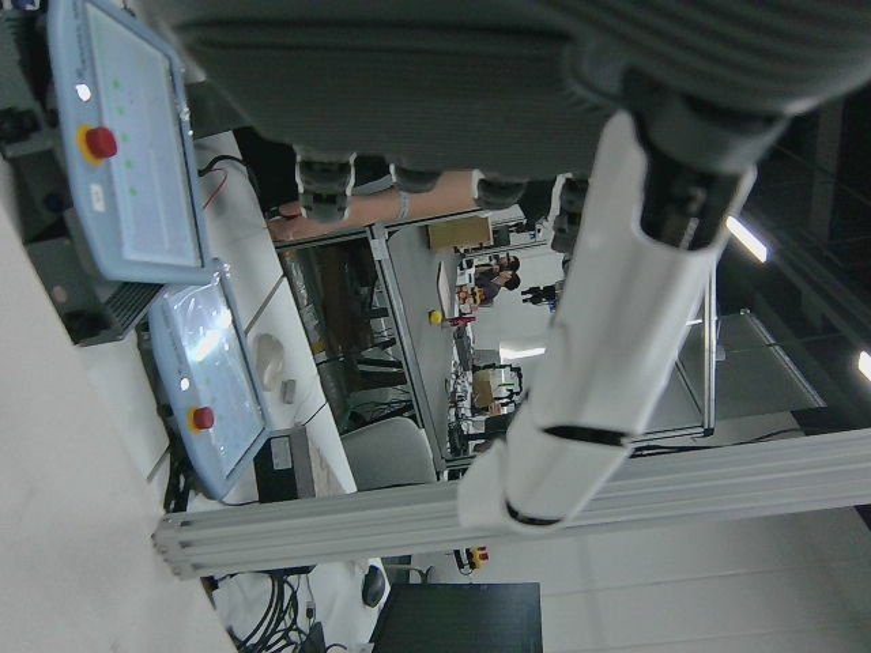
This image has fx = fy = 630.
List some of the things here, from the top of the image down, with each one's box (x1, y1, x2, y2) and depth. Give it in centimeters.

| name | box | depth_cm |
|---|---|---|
| white computer mouse | [254, 333, 284, 392] | 111.7 |
| gray chair | [342, 418, 437, 490] | 170.3 |
| black computer mouse | [362, 565, 387, 608] | 151.1 |

